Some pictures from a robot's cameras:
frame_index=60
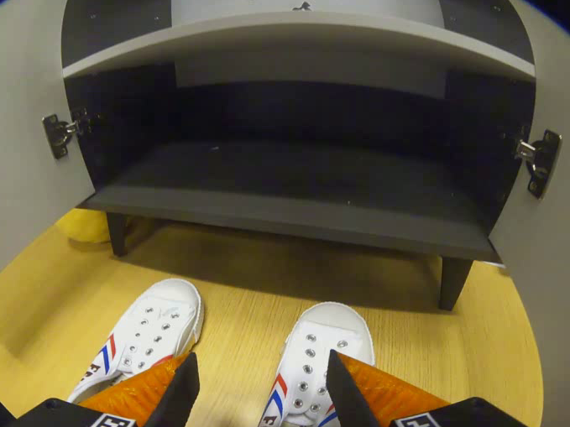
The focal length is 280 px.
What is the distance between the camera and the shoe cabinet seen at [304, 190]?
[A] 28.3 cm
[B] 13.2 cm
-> [A] 28.3 cm
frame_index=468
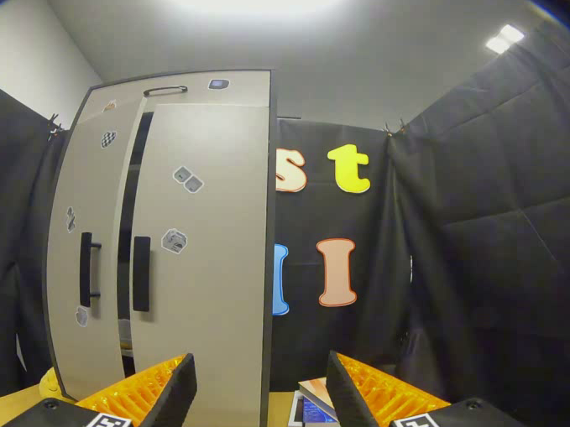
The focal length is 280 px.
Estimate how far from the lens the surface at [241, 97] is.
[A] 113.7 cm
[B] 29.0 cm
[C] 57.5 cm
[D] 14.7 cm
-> [C] 57.5 cm
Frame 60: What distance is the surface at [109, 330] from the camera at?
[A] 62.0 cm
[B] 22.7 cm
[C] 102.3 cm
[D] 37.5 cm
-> [B] 22.7 cm
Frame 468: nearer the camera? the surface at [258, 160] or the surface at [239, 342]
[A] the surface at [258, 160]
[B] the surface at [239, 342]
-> [B] the surface at [239, 342]
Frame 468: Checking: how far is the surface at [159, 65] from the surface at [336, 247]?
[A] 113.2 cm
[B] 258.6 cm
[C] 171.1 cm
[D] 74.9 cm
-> [B] 258.6 cm
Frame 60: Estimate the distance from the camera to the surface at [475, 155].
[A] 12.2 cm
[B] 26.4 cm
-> [B] 26.4 cm
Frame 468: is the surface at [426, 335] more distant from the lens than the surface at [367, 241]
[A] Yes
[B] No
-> [B] No
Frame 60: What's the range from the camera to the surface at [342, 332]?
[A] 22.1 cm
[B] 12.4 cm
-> [A] 22.1 cm
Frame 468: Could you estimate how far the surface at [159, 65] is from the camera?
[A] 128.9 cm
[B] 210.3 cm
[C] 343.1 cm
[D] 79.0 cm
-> [B] 210.3 cm
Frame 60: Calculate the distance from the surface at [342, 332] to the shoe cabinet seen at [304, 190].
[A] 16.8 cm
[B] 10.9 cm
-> [A] 16.8 cm
